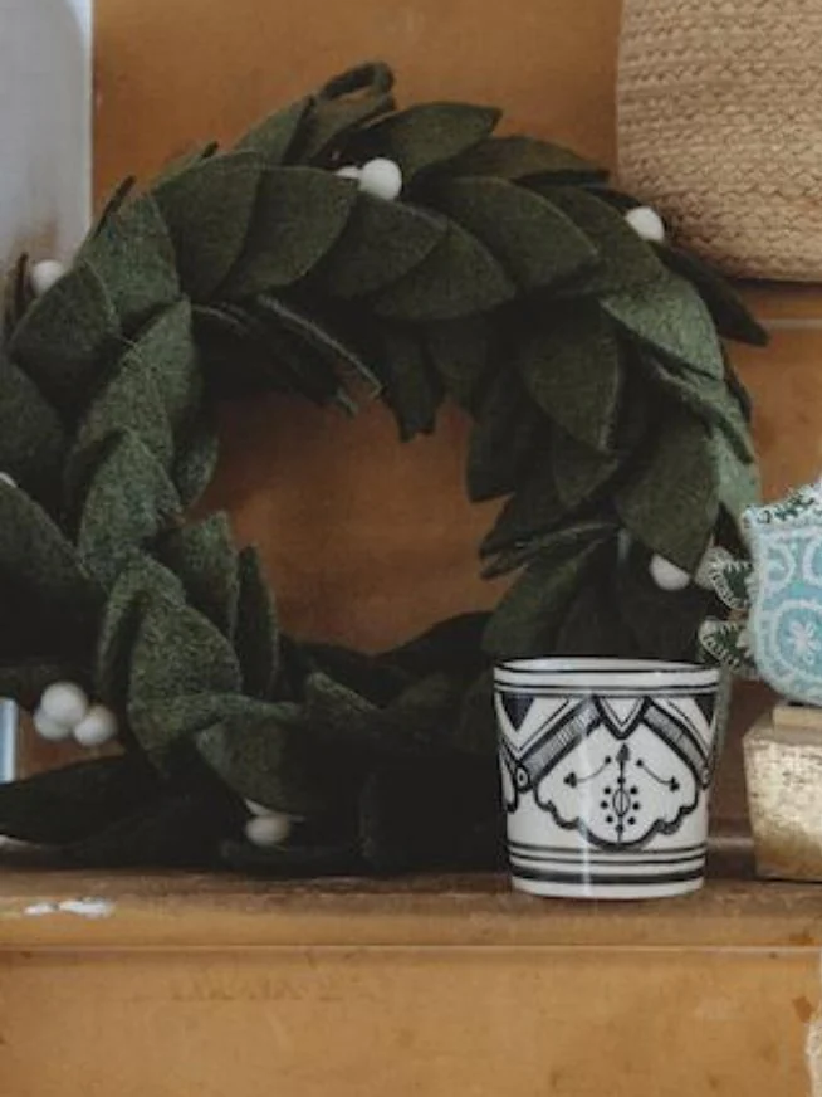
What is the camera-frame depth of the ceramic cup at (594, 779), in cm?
149.1
